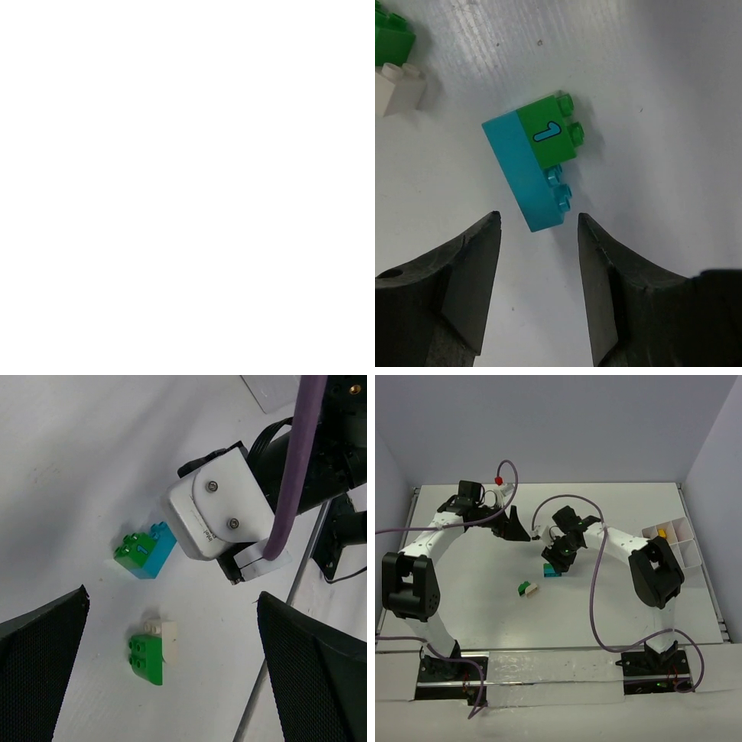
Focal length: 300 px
(1) From where the camera stands, is the teal-and-green brick at (528, 172) or the spot at (697, 192) closer?
Solution: the teal-and-green brick at (528, 172)
(2) How far away does the spot at (378, 221) sit from the point where this was shot?
Solution: 21.0 centimeters
(3) How far away does the spot at (552, 134) sit from the point where this was shot?
Solution: 14.2 centimeters
